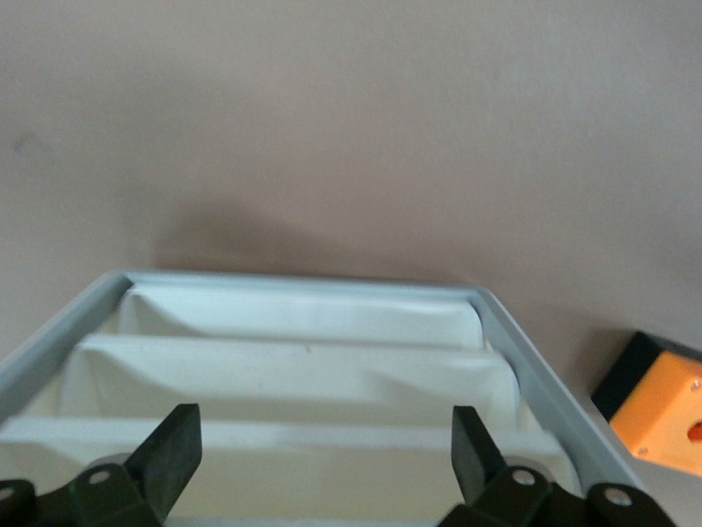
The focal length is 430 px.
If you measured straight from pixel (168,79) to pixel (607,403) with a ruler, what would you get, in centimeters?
About 41.3cm
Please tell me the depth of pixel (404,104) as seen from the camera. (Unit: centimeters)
About 27.8cm
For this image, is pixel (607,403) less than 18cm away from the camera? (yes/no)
No
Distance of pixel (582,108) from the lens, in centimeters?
About 27.9cm
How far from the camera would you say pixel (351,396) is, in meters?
About 0.249m
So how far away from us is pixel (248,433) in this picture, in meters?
About 0.182m
